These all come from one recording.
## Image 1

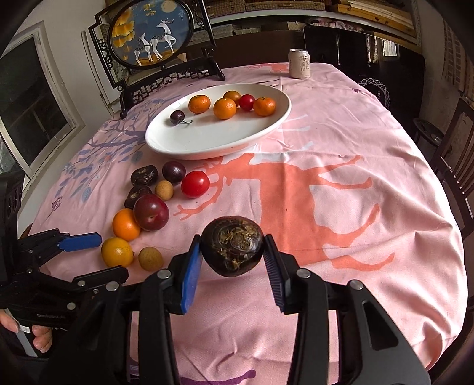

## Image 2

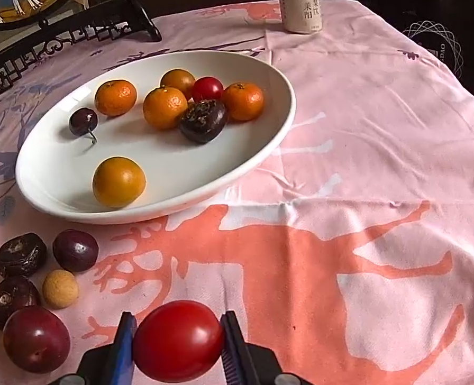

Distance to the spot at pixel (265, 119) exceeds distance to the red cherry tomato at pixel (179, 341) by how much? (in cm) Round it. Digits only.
18

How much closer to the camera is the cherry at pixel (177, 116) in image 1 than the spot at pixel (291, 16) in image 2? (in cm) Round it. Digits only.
14

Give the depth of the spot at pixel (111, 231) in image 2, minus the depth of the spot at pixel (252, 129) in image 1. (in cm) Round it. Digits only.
-5

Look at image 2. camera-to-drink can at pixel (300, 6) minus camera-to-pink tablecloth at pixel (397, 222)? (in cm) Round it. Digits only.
24

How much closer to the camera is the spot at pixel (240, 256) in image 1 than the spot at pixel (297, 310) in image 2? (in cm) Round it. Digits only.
6

